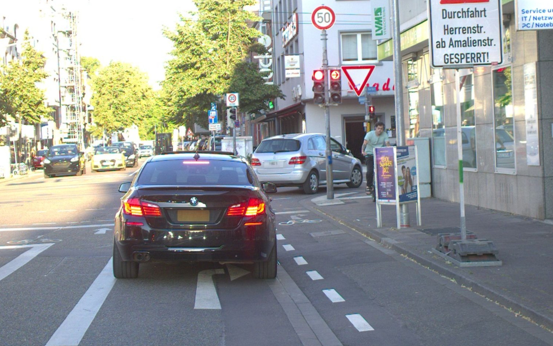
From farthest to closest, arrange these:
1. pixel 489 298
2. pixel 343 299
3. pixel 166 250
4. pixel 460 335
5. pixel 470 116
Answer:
pixel 470 116 > pixel 166 250 > pixel 343 299 > pixel 489 298 > pixel 460 335

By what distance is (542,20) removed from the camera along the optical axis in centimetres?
1613

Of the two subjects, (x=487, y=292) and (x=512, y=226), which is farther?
(x=512, y=226)

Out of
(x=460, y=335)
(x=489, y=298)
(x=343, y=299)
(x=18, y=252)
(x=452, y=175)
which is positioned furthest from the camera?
(x=452, y=175)

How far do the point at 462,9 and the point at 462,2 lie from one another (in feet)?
0.27

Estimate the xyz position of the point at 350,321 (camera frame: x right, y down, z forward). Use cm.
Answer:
(65, 129, 1105)

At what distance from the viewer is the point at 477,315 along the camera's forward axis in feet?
35.0

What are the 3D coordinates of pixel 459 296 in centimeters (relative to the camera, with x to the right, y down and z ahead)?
(173, 116, 1197)

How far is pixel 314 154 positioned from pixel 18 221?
9.73m

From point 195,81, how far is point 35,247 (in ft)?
145

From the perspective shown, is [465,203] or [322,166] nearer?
[465,203]

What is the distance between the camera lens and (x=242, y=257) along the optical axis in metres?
13.6

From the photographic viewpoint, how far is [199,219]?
13561mm

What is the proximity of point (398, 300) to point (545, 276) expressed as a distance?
5.30 ft

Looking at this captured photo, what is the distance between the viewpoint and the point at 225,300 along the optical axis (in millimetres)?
12835

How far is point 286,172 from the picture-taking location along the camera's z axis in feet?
109

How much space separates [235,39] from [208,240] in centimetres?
5060

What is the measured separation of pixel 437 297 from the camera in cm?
1217

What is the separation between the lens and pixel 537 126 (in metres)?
19.6

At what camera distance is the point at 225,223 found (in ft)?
44.1

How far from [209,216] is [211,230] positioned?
0.47 feet

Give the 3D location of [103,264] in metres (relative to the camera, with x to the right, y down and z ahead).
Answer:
(-2.30, 1.21, 16.75)
